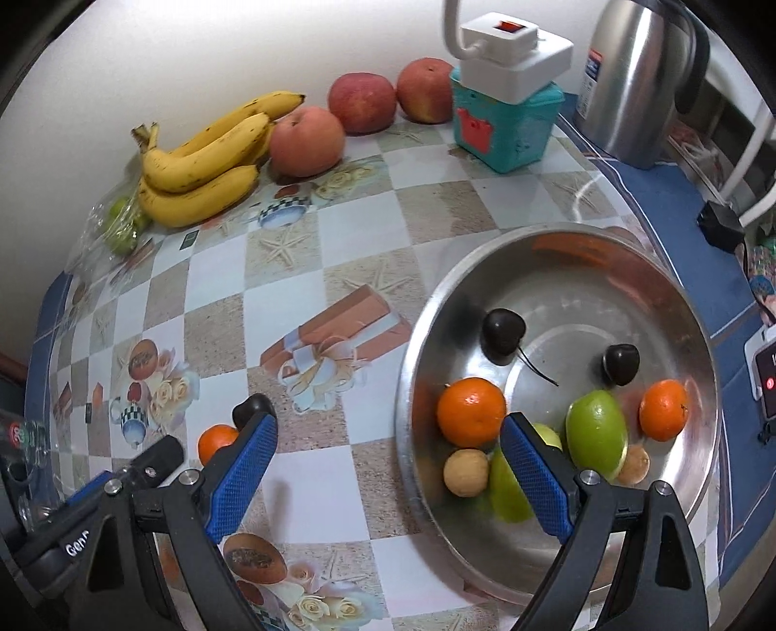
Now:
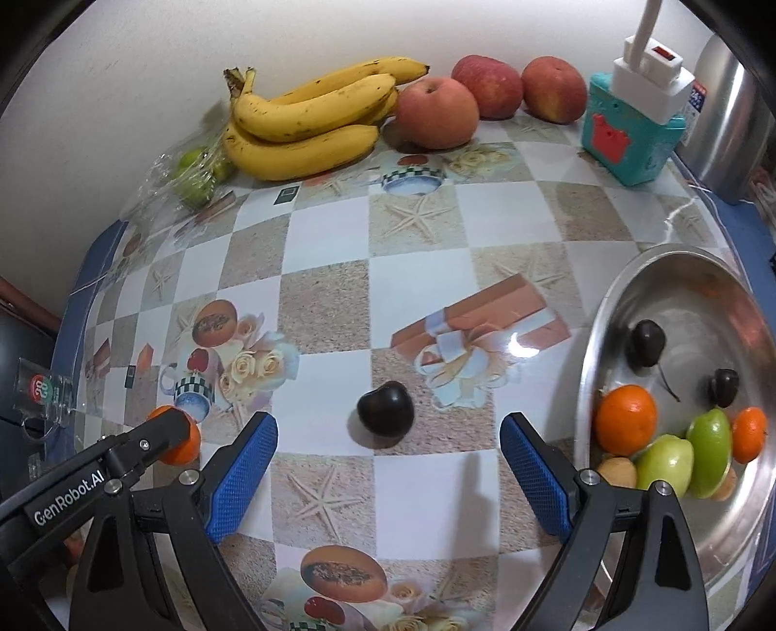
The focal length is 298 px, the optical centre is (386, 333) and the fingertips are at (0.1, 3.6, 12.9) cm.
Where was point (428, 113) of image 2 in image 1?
[290, 147]
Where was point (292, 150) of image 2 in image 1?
[189, 199]
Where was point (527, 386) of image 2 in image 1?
[372, 387]
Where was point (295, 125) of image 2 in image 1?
[187, 177]
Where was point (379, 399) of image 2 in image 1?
[245, 409]
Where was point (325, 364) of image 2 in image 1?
[216, 385]
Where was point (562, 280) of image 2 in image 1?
[408, 283]
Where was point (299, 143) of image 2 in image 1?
[194, 191]
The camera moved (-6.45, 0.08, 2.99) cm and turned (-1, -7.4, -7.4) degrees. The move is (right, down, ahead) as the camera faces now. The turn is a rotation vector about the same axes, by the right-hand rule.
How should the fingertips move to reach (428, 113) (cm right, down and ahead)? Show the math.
Match in image 1: (290, 147)
Lens distortion: too large to triangulate
Depth by eye ≈ 18.1 cm
Right of the camera ≈ 3.2 cm
Down from the camera ≈ -16.9 cm
Offset = (right, down, depth) − fingertips = (3.2, -16.9, 18.1) − (0.1, 3.6, 12.9) = (3.1, -20.5, 5.2) cm
Would closing now pinch that exact spot? no
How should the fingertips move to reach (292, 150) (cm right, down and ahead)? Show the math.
Match in image 1: (189, 199)
Lens distortion: too large to triangulate
Depth by eye ≈ 21.7 cm
Right of the camera ≈ -8.3 cm
Down from the camera ≈ -16.1 cm
Offset = (right, down, depth) − fingertips = (-8.3, -16.1, 21.7) − (0.1, 3.6, 12.9) = (-8.4, -19.7, 8.8) cm
Would closing now pinch that exact spot? no
